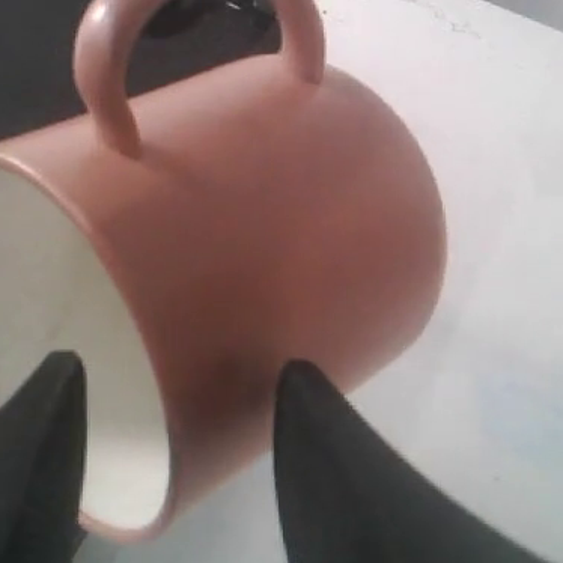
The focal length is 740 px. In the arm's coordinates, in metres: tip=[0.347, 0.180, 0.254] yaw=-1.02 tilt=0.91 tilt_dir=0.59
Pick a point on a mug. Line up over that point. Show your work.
Mug: pixel (282, 223)
Spot straight below the gripper: (184, 419)
Gap right in the image ~ 0.017 m
Gap up in the image ~ 0.034 m
Image right, in the arm's axes = (cos(yaw), sin(yaw)) = (cos(-1.02), sin(-1.02)) = (0.523, -0.852)
Image up, in the arm's axes = (-sin(yaw), cos(yaw)) = (0.852, 0.523)
Move = gap right * image right + gap up * image up = 0.017 * (0.523, -0.852) + 0.034 * (0.852, 0.523) = (0.038, 0.003) m
Target = tip + move = (0.347, 0.180) + (0.038, 0.003) = (0.385, 0.183) m
Length of the move = sqrt(0.038**2 + 0.003**2) = 0.038 m
Lined up already (within 0.02 m)? 0.038 >= 0.02, so no
